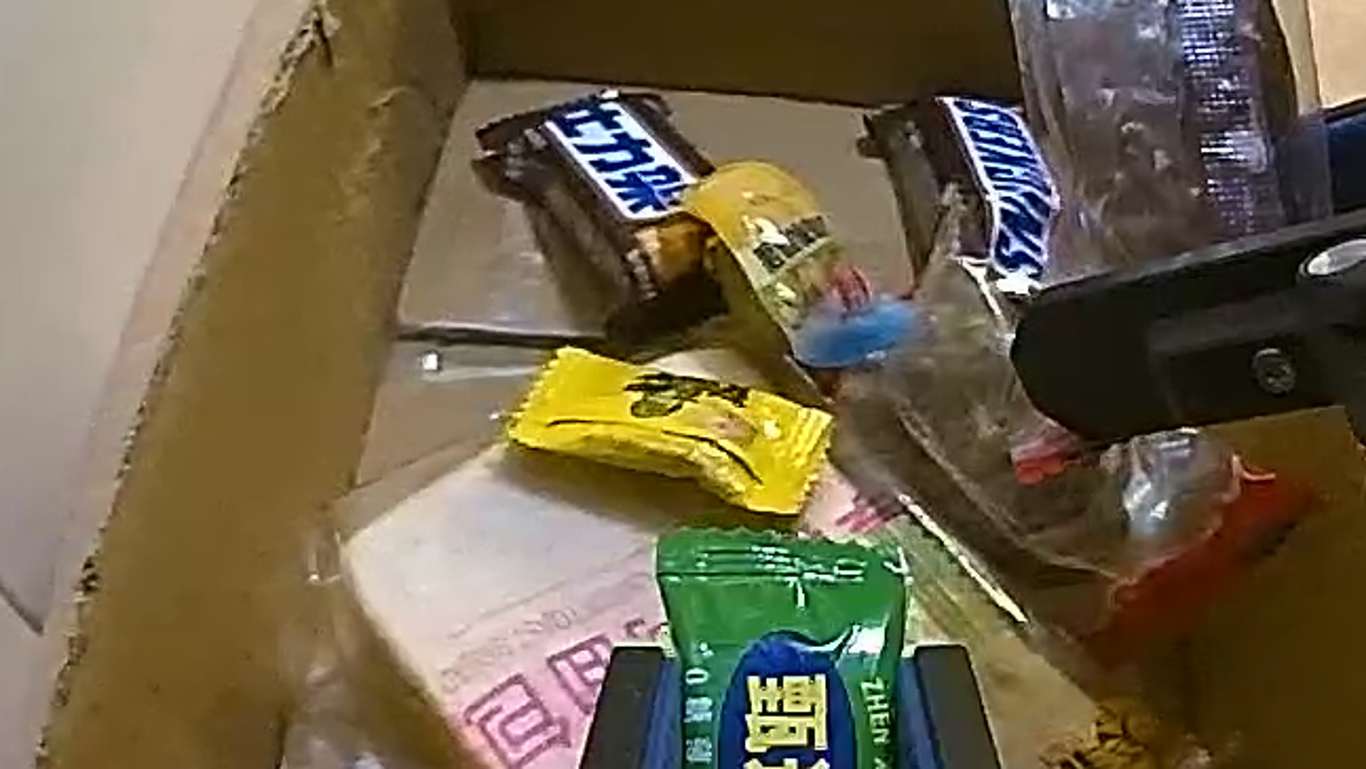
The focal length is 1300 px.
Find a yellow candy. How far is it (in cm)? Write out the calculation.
Location: (663, 427)
Opposite edges: (533, 386), (822, 468)
Size in pixels = √((822 - 533)² + (468 - 386)²) = 300 px
Physical size ≈ 4.7 cm
Depth = focal length × physical size / size in pixels = 1300 × 4.7 / 300 = 20.4 cm
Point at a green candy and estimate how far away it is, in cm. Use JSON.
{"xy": [784, 763], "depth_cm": 11.2}
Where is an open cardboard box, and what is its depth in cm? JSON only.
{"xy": [224, 301], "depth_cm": 18.6}
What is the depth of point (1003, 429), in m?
0.196
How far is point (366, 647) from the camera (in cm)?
17.4
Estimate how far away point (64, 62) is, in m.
0.223
